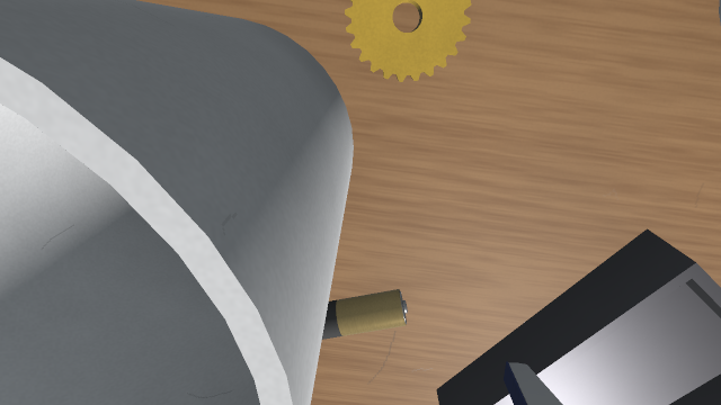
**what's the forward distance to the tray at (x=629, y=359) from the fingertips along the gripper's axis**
Roughly 1.3 inches.

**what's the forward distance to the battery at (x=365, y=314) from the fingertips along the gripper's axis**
Roughly 1.0 inches.

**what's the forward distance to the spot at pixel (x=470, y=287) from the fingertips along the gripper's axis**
Roughly 1.5 inches.

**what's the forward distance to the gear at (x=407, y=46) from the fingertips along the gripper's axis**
Roughly 1.2 inches.

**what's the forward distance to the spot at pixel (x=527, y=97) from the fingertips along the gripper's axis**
Roughly 1.5 inches.

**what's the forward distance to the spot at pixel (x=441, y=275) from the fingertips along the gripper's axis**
Roughly 1.5 inches.

